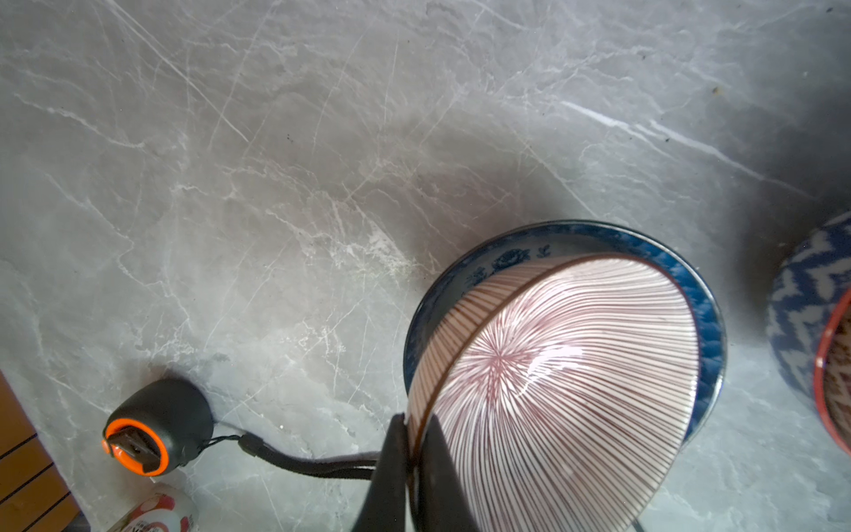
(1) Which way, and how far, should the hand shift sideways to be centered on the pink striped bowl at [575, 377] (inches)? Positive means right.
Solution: 2.8
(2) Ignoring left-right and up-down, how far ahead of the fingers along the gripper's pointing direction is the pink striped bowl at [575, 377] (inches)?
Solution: 1.3
